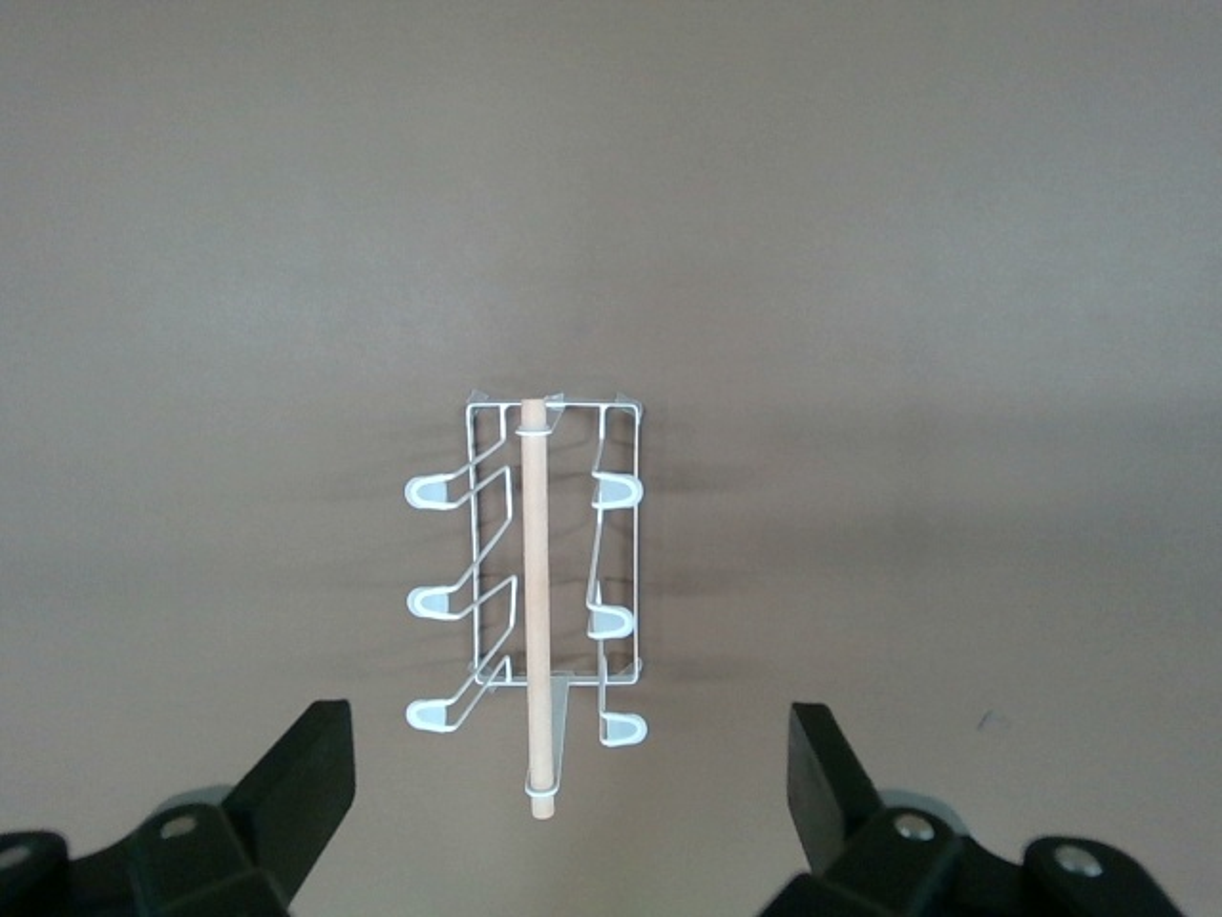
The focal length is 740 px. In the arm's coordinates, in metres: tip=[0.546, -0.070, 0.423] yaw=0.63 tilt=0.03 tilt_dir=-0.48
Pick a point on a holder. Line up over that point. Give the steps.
Holder: pixel (539, 608)
Where the gripper would land: (598, 485)
Offset right in the picture ≈ -0.033 m
Offset up in the picture ≈ -0.047 m
Picture right, in the arm's axes = (cos(yaw), sin(yaw)) = (cos(0.63), sin(0.63)) = (0.808, 0.589)
Picture up, in the arm's axes = (-sin(yaw), cos(yaw)) = (-0.589, 0.808)
Move = offset right × picture right + offset up × picture up = -0.033 × (0.808, 0.589) + (-0.047) × (-0.589, 0.808) = (0.001, -0.057) m
Target = tip + move = (0.546, -0.070) + (0.001, -0.057) = (0.547, -0.127) m
Length of the move = √(0.001² + (-0.057)²) = 0.057 m
Lined up before the move (within 0.02 m)? 0.057 ≥ 0.02, so no
